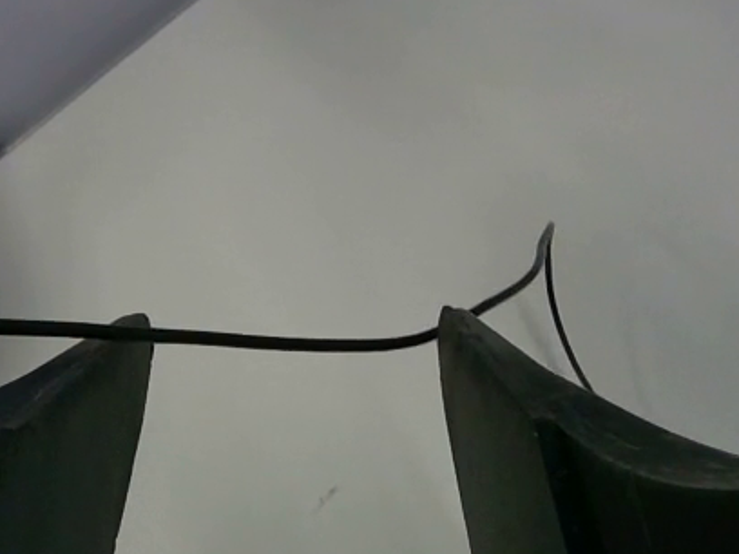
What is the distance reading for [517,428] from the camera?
95mm

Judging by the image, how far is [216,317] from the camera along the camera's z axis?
0.412 meters

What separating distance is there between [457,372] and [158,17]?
60.6 centimetres

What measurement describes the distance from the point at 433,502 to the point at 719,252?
162 mm

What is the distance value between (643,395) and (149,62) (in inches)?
17.97

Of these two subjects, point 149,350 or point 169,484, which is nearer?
point 149,350

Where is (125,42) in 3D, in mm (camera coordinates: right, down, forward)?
(-227, -219, 643)

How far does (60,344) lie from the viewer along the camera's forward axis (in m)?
0.457

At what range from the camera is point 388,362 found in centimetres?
35.4

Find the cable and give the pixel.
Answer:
(281, 343)

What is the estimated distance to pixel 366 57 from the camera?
464mm

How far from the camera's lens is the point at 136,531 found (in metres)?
0.368

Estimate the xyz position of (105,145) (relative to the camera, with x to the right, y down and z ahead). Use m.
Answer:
(-0.205, -0.102, 0.540)

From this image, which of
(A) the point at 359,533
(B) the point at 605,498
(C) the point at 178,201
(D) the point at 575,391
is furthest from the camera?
(C) the point at 178,201

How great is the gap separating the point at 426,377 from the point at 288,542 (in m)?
0.098

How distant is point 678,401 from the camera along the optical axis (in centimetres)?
29.4

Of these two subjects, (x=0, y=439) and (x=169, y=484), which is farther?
(x=169, y=484)

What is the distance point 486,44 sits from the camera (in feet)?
1.396
